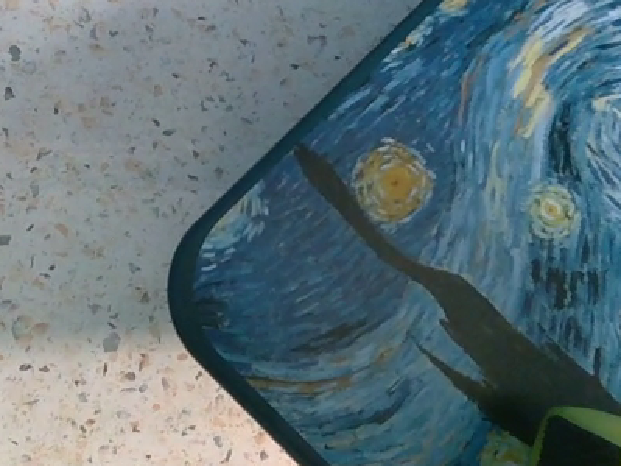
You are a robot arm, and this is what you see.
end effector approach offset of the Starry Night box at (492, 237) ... 0.020m
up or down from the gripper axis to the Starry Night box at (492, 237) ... up
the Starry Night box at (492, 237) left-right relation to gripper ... right
